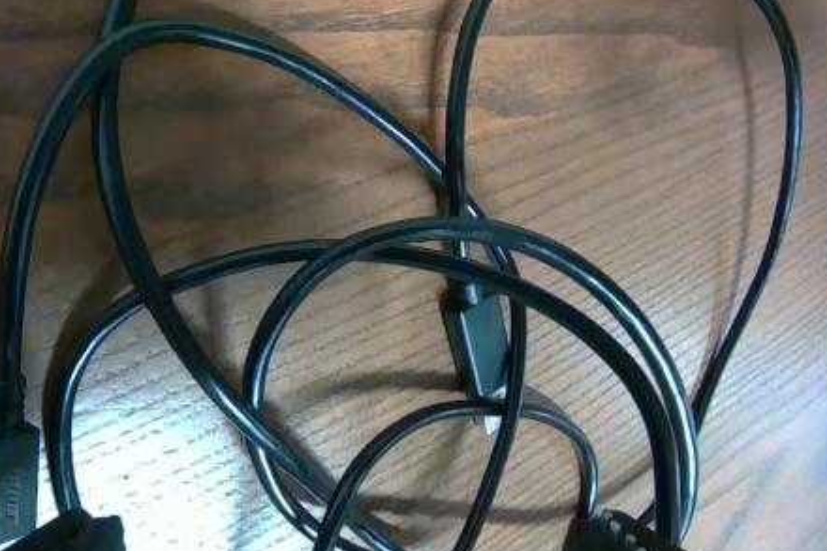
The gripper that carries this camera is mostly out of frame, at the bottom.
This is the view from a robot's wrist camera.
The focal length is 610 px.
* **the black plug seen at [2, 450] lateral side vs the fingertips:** Left.
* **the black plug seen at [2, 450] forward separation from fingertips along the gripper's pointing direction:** 1.7cm.
